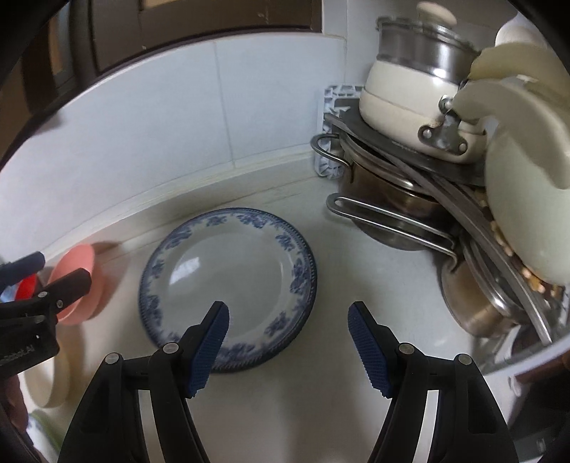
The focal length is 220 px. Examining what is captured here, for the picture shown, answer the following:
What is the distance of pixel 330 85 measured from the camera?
0.228 m

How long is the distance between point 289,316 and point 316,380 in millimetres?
69

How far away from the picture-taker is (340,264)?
0.834ft

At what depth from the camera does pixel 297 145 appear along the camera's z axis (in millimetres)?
318

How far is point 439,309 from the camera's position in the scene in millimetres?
209

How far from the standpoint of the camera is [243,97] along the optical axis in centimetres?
23.0

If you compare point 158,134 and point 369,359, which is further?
point 158,134

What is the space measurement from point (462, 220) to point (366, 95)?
168mm

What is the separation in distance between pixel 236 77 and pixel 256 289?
10.11 inches

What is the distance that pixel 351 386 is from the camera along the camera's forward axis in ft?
0.550

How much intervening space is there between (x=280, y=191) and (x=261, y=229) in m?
0.092

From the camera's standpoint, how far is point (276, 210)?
313 millimetres

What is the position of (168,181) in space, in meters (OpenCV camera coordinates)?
(-0.172, -0.091, 0.272)

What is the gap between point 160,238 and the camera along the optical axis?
0.286 m

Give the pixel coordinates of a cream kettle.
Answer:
(527, 199)

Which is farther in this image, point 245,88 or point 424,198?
point 245,88

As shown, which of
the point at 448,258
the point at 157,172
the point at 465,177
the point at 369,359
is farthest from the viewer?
the point at 157,172

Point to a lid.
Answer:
(429, 28)

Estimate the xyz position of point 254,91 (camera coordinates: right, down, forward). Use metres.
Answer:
(-0.043, -0.196, 0.229)
